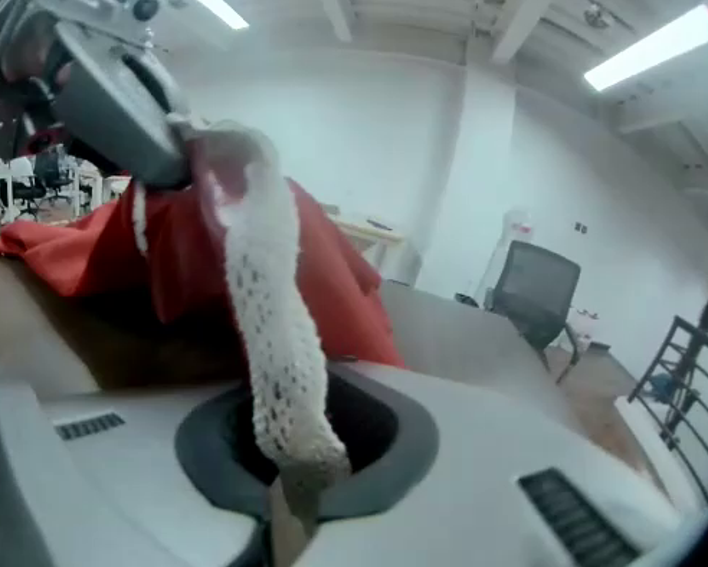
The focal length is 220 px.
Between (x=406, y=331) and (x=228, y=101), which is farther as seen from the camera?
(x=228, y=101)

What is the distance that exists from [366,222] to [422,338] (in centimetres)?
142.1

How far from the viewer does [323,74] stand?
1785mm

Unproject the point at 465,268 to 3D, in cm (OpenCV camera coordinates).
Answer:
(119.7, -13.2, 227.7)

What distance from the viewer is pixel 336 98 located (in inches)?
74.88

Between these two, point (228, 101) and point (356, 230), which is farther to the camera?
point (228, 101)

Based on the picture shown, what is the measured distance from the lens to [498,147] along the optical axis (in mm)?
1705

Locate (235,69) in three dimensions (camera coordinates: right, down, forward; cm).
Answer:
(-153.5, -292.0, 180.5)

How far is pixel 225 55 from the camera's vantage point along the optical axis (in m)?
1.70

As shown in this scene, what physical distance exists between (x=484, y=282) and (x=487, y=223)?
2.167 feet

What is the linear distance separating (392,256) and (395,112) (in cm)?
159.2

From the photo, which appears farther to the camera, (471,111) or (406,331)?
(471,111)

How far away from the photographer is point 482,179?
1.85 metres

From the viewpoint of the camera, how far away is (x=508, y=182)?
1.98 m

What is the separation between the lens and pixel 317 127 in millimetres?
2067

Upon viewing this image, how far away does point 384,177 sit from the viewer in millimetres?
2197

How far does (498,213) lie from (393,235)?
151.4 cm

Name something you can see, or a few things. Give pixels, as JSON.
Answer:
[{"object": "tablecloth", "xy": [346, 292]}]
